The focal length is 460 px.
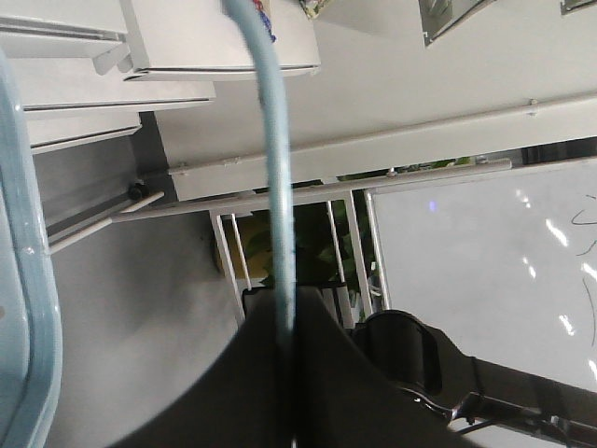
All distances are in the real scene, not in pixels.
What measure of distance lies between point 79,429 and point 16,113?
4.142 feet

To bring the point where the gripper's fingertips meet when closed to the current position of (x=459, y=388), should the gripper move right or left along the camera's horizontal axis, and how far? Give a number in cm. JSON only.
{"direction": "right", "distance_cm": 15.0}

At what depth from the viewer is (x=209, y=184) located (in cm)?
155.3

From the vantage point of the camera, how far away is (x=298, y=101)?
141.2cm

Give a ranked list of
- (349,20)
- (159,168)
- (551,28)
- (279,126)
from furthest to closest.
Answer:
(159,168)
(349,20)
(551,28)
(279,126)

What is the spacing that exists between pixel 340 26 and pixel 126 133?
688 millimetres

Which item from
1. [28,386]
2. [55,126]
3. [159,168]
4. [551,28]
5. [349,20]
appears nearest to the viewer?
[28,386]

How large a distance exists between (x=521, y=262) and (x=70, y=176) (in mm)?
1185

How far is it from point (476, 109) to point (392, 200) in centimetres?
41.1

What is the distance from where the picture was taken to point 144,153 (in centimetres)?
157.0

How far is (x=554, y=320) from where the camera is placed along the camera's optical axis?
42.75 inches

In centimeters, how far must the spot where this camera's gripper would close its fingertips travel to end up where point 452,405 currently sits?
32.8

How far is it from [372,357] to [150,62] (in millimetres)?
325

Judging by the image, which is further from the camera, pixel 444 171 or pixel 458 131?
pixel 458 131

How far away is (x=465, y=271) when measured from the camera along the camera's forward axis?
1112 mm

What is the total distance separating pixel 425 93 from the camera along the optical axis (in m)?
1.30

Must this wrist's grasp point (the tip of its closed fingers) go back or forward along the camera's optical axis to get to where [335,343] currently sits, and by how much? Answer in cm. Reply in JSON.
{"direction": "back", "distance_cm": 3.2}

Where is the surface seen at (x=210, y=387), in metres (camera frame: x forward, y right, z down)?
(0.072, -0.012, 0.029)

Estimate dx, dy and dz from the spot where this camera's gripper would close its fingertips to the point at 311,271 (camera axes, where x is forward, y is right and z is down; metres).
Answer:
(1.600, 0.094, 0.218)

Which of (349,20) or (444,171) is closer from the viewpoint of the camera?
(444,171)

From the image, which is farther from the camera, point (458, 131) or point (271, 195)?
point (458, 131)

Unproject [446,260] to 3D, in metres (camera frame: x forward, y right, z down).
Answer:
(1.118, 0.392, 0.136)

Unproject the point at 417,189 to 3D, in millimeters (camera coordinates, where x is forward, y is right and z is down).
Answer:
(1084, 312, -37)

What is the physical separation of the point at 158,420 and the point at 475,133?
137.0 cm

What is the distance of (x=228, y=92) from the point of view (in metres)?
1.47

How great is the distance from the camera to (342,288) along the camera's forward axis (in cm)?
119.4

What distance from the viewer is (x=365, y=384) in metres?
0.07
